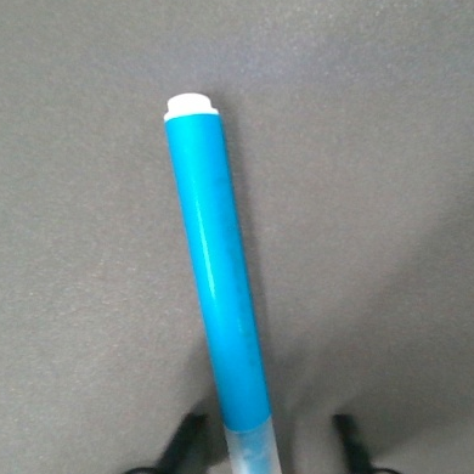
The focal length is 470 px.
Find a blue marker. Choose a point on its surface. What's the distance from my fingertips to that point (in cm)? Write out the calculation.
Where the fingertips would meet: pixel (258, 451), depth ~ 16.4 cm
Blue marker: pixel (192, 120), depth ~ 12.5 cm
Ahead = object depth - fingertip depth = 12.5 - 16.4 = -3.9 cm
Right of the fingertips ~ -1.5 cm
Down from the fingertips ~ -10.2 cm
Straight-line distance = sqrt(ahead**2 + right**2 + down**2) = sqrt((-3.9)**2 + (-1.5)**2 + (-10.2)**2) = 11.0 cm
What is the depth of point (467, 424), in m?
0.153
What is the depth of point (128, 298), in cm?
14.9
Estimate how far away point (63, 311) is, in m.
0.151
